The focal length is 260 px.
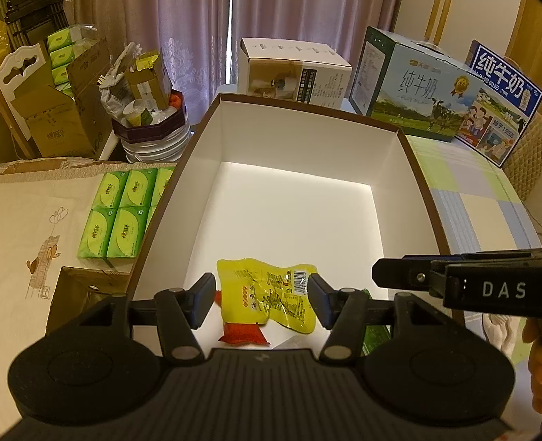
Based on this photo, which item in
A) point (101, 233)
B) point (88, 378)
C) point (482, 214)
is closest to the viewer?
point (88, 378)

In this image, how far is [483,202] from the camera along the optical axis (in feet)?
1.33

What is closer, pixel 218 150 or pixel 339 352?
pixel 339 352

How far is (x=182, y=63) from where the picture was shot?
1.17 meters

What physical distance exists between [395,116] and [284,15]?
0.97 metres

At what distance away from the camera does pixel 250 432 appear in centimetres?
3.7

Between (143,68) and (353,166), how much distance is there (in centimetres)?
75.2

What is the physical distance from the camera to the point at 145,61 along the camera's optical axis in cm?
69.2

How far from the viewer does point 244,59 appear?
356mm

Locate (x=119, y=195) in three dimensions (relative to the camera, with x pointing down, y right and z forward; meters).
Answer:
(-0.057, -0.355, 0.536)

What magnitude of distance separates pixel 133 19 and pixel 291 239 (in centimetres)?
141.5

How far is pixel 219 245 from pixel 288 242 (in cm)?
8.1

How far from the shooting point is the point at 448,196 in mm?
397

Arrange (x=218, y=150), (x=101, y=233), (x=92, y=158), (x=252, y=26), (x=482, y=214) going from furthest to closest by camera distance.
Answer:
(x=252, y=26)
(x=92, y=158)
(x=101, y=233)
(x=482, y=214)
(x=218, y=150)

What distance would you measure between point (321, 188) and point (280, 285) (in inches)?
6.53

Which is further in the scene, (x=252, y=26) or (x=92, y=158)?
(x=252, y=26)

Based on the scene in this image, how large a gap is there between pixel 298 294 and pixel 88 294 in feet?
1.59

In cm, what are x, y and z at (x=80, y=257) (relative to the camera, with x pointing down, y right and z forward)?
(8.0, -39.8, 43.6)

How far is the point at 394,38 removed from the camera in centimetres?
34.0

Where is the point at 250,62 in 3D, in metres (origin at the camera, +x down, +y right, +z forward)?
(-0.237, -0.029, 0.340)

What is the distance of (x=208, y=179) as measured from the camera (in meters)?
0.31

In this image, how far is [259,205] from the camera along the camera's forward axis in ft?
1.09

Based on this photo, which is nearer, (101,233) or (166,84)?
(101,233)
